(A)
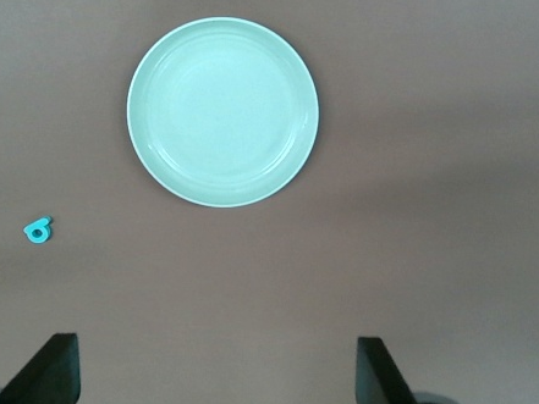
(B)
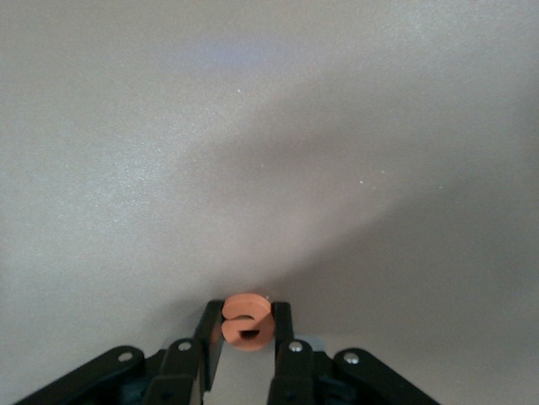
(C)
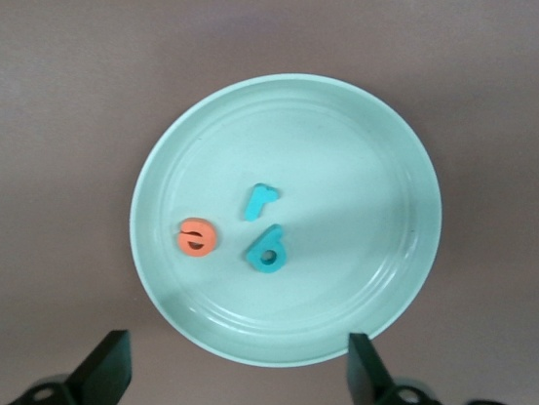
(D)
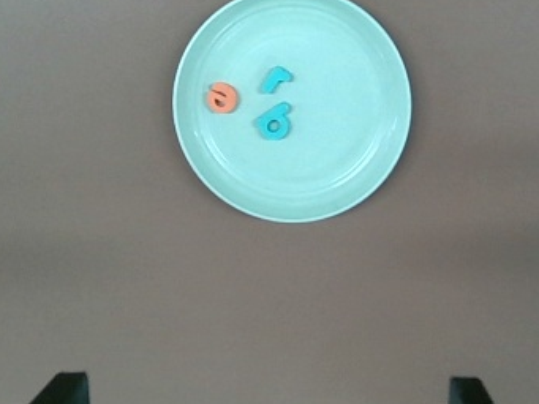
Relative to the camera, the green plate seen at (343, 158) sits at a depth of 53 cm.
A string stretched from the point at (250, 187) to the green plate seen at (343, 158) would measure 9 cm.
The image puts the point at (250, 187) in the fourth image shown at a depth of 54 cm.
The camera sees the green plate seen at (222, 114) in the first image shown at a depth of 50 cm.
